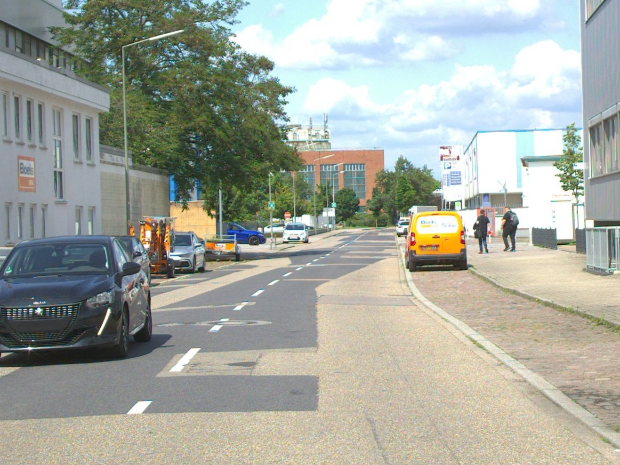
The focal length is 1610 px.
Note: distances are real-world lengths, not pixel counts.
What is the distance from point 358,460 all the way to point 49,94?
128 feet

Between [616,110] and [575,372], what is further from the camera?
[616,110]

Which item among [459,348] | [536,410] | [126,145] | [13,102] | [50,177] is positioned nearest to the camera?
[536,410]

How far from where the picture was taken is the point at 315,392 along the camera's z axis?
14.5 metres

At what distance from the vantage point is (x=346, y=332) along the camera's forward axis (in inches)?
885

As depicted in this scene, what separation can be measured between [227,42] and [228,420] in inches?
2349

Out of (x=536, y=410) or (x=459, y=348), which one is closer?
(x=536, y=410)

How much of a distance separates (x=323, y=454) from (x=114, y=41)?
208 feet

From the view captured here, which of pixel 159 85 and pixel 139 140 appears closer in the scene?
pixel 139 140

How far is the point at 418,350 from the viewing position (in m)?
19.7

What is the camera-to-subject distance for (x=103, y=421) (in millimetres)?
12654

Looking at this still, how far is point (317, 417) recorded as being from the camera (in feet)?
41.2

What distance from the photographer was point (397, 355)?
61.9 feet

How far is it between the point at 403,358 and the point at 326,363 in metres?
1.21

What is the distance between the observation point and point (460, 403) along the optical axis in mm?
13921

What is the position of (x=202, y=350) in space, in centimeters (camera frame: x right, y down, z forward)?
(-130, 142, 1950)

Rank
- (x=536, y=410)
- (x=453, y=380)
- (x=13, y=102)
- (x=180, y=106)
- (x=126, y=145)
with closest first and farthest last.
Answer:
1. (x=536, y=410)
2. (x=453, y=380)
3. (x=13, y=102)
4. (x=126, y=145)
5. (x=180, y=106)

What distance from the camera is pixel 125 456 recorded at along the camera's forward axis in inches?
416

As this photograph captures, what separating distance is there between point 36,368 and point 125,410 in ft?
16.6

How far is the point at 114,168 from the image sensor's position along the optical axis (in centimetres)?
5721

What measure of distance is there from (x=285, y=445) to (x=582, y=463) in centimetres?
201

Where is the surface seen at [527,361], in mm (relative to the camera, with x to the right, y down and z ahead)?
(2476, 1462, 18325)

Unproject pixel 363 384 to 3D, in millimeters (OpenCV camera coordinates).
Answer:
(505, 1426, 15192)
